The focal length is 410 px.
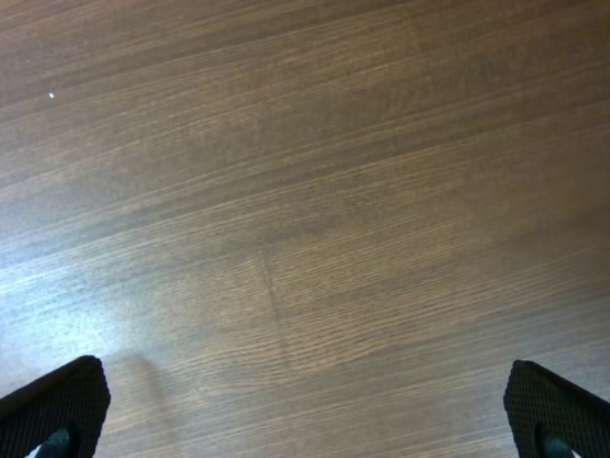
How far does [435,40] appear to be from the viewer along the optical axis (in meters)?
0.326

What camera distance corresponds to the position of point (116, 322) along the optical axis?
1.085ft

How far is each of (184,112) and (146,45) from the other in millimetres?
68

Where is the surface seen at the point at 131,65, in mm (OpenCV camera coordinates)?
(-144, -136, 342)

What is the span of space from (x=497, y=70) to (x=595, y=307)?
196mm

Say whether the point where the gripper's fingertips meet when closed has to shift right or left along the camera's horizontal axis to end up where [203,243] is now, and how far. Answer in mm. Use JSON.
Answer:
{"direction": "left", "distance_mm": 81}

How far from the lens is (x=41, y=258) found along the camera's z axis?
33.8 cm

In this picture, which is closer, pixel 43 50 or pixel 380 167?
pixel 380 167

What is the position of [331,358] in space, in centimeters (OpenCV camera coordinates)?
(2.0, 9.9, 31.7)

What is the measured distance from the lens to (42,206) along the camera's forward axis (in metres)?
0.341

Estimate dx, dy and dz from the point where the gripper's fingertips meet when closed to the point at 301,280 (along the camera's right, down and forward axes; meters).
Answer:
(-0.003, 0.006, 0.227)

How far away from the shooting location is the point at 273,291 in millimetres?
323

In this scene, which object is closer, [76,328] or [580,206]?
[580,206]

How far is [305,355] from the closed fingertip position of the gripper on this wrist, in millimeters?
233

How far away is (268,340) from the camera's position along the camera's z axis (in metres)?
0.321

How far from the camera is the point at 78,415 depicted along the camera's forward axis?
84 millimetres

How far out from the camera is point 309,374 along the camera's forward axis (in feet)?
1.042

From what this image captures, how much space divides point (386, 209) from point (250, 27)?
18.6 centimetres

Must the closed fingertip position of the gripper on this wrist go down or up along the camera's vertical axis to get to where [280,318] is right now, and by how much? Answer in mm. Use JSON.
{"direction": "down", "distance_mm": 35}

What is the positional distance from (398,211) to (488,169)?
0.252 feet

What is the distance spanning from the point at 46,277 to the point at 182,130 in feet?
0.539

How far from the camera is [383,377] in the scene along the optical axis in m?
0.314

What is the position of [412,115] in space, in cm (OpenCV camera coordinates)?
(8.5, -9.0, 32.4)

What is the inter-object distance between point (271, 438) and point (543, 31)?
0.383m
